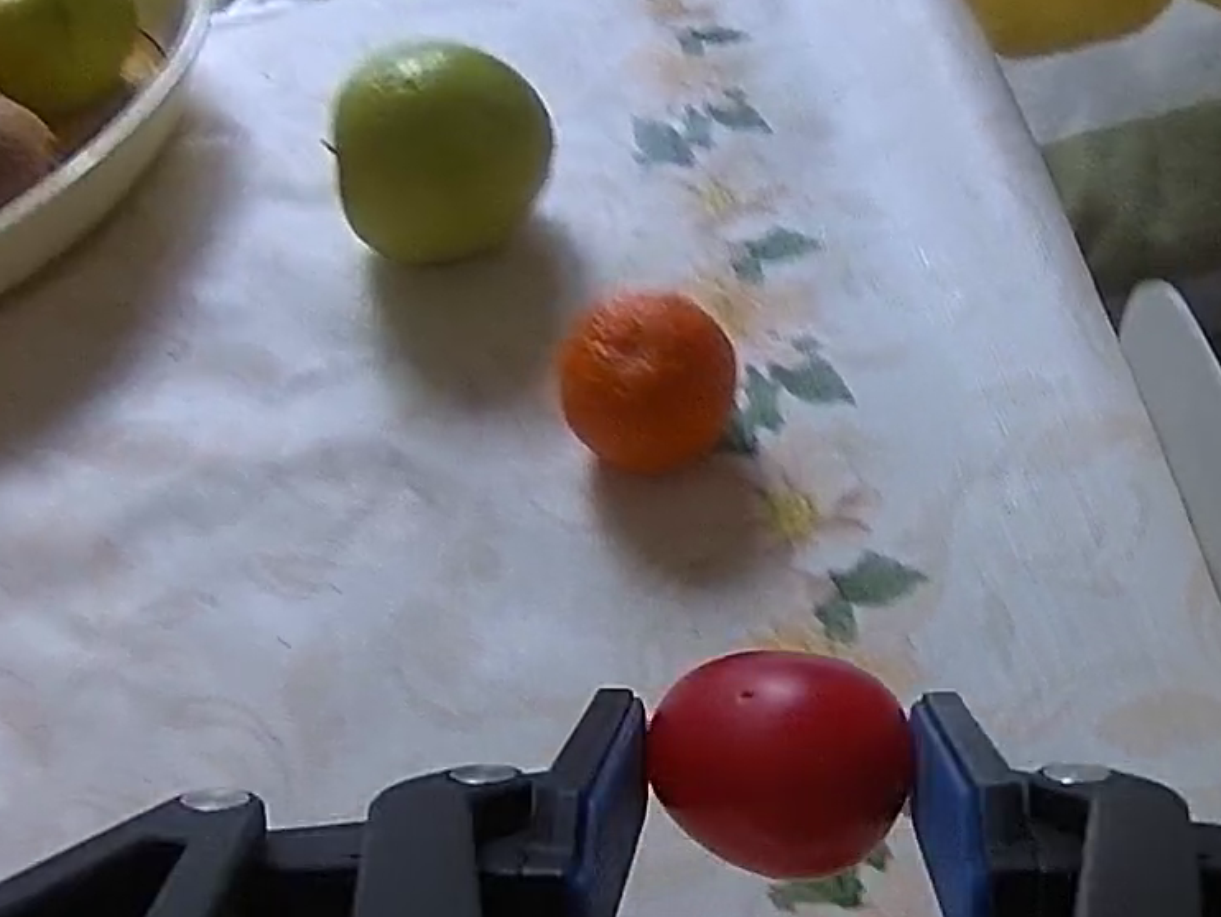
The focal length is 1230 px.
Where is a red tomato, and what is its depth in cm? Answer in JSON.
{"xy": [782, 764], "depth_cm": 12.3}
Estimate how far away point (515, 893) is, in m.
0.091
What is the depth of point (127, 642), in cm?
22.2
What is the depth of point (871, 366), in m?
0.270
